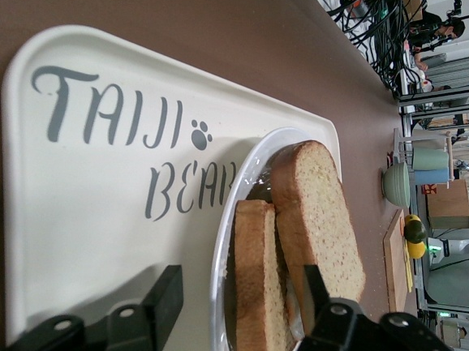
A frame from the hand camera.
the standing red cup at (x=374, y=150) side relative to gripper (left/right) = Can't see any standing red cup.
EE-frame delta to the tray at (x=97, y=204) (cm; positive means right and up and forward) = (-6.1, 4.5, -2.4)
